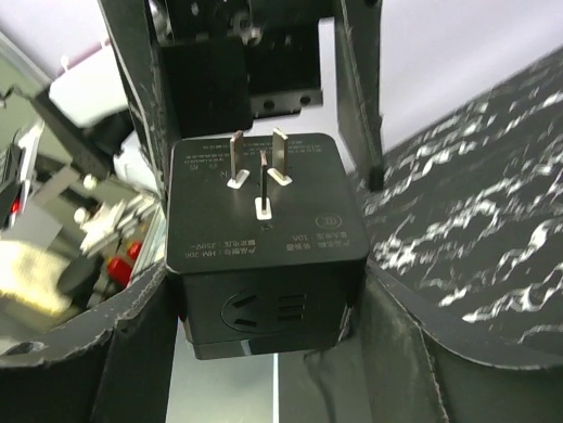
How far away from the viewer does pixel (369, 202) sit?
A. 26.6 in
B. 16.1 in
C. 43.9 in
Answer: A. 26.6 in
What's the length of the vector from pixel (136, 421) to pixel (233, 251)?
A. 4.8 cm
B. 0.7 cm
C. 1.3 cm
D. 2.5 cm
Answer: A. 4.8 cm
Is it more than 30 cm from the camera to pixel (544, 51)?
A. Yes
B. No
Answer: A. Yes
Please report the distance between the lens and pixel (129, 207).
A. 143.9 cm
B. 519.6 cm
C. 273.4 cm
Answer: A. 143.9 cm
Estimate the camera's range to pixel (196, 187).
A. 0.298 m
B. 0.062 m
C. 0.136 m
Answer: C. 0.136 m
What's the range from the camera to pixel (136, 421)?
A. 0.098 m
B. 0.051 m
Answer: A. 0.098 m
